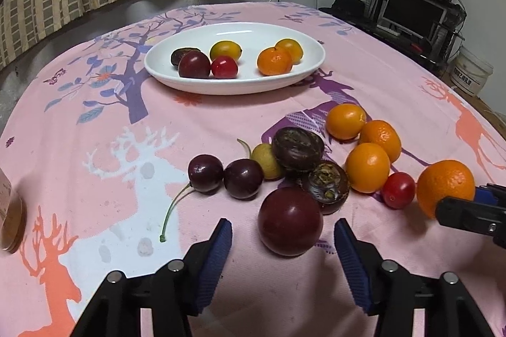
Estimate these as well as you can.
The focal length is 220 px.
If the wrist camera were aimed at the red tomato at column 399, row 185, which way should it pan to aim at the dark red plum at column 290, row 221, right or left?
left
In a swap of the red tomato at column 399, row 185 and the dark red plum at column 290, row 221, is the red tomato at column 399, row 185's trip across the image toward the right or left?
left
